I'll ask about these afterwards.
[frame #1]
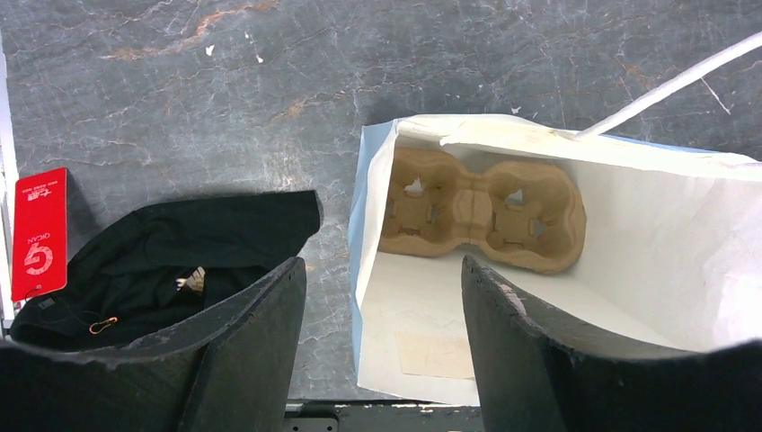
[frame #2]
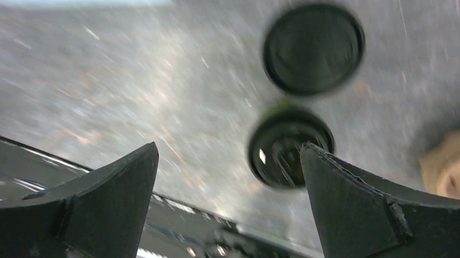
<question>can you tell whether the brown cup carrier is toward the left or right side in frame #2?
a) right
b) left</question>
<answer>a</answer>
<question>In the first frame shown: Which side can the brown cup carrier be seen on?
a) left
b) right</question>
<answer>b</answer>
